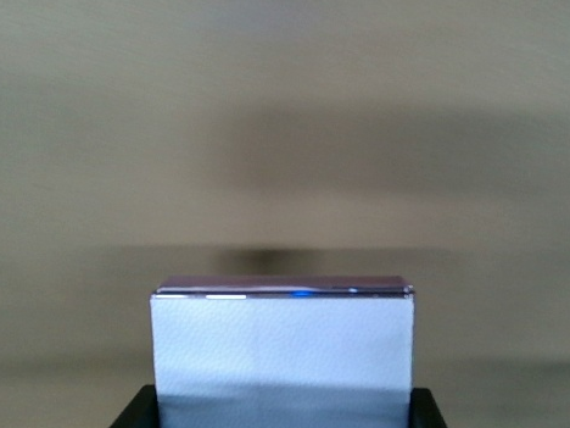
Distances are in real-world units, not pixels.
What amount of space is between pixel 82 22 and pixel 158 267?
0.09 m

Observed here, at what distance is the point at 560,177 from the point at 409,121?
67 mm

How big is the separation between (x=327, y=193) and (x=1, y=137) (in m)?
0.12

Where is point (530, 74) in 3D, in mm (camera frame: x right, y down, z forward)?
(91, -52, 170)

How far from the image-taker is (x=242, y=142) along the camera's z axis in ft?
0.58

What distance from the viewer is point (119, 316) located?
0.634 ft

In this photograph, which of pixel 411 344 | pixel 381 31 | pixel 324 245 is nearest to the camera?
pixel 411 344

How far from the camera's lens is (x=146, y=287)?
0.623ft

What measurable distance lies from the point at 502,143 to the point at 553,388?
0.393 ft

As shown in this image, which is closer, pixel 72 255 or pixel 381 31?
pixel 381 31

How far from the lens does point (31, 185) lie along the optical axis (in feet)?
0.59

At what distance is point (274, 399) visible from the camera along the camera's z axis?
5.10 inches

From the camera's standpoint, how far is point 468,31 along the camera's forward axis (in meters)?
0.17

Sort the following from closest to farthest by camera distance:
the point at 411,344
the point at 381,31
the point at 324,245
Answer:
the point at 411,344, the point at 381,31, the point at 324,245

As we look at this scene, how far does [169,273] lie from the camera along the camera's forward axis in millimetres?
189

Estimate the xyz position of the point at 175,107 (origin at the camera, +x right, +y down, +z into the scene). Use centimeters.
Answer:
(-3.8, -3.7, 17.2)

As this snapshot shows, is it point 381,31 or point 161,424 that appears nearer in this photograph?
point 161,424

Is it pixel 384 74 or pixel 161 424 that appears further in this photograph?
pixel 384 74

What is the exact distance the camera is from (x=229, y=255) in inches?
7.36

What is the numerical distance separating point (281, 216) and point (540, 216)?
10.5 centimetres

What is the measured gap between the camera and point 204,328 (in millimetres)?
129

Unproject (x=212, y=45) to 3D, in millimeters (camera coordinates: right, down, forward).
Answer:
(-25, -58, 167)

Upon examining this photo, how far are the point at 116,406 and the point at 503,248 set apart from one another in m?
0.18
